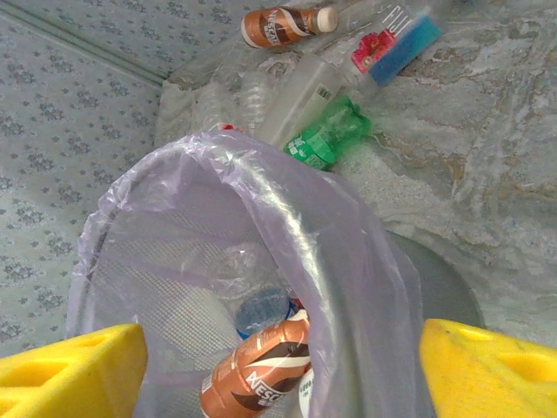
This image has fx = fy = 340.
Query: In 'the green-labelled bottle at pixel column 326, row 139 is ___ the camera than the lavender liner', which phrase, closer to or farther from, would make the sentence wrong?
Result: Closer to
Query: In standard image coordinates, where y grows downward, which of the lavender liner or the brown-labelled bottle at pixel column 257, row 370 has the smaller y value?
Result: The lavender liner
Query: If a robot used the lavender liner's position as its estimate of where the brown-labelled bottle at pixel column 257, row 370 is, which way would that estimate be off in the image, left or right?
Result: Right
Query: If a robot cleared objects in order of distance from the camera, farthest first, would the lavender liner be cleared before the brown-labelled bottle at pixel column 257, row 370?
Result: No
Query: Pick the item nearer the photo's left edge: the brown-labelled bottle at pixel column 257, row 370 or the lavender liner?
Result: The brown-labelled bottle
